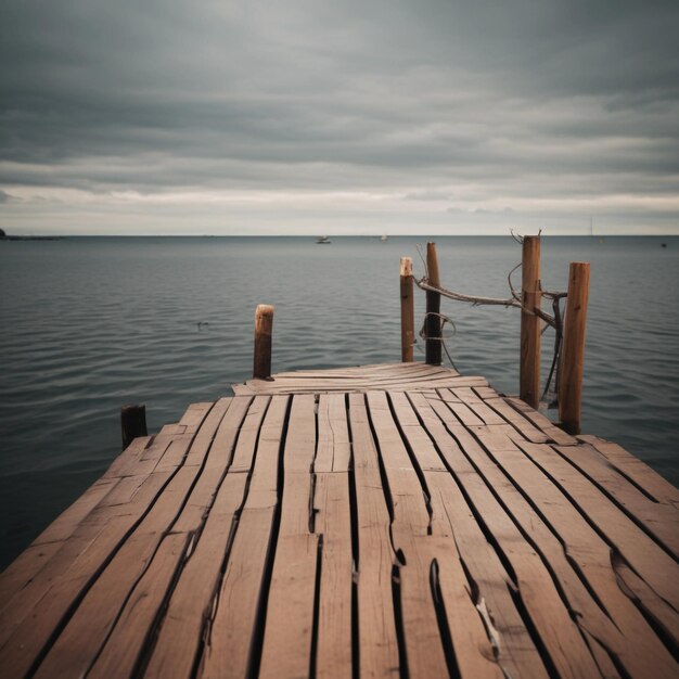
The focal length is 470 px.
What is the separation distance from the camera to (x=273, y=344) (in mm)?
15734

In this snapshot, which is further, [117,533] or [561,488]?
[561,488]

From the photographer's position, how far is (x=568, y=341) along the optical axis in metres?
5.67

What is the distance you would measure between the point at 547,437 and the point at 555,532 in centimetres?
175

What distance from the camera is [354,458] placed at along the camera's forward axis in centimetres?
400

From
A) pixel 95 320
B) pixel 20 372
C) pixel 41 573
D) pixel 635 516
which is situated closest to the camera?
pixel 41 573

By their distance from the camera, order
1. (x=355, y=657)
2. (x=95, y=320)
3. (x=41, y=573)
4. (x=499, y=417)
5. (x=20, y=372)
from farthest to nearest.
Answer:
(x=95, y=320), (x=20, y=372), (x=499, y=417), (x=41, y=573), (x=355, y=657)

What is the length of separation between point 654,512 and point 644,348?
13.6 m

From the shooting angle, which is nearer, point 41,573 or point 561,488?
point 41,573

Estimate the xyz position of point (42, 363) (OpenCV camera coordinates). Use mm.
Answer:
(-7918, 651, 12414)

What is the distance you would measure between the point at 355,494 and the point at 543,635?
5.03ft

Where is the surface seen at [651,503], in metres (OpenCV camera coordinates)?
(2.19, 1.15, 3.27)

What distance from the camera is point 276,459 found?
13.1 ft

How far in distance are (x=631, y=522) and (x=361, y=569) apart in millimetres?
1866

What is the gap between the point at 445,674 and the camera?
1932 mm

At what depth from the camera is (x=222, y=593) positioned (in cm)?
236

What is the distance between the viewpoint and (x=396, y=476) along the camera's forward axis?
362 centimetres

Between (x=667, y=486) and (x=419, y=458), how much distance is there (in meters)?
1.86

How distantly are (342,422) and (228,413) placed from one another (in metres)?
1.34

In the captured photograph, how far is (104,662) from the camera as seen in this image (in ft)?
6.48

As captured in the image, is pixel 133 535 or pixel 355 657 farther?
pixel 133 535

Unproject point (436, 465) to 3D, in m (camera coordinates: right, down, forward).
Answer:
(0.80, 1.04, 3.84)

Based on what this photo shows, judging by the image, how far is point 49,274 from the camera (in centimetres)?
4169
